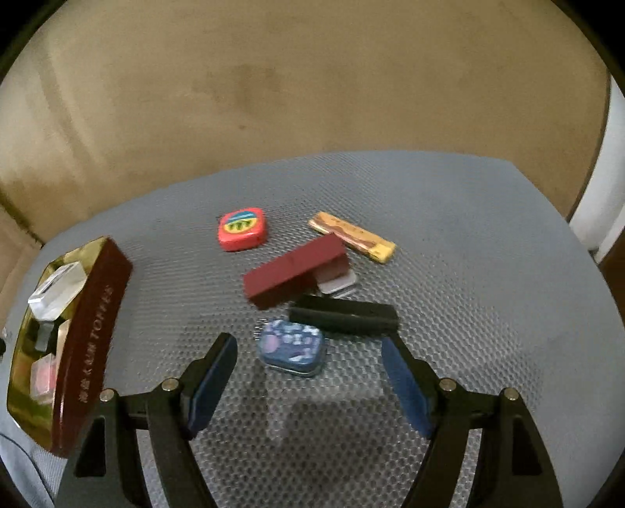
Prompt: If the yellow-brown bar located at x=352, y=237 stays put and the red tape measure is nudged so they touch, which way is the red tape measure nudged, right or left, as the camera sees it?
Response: Right

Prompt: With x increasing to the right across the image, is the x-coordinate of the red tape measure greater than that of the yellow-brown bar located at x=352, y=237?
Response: No

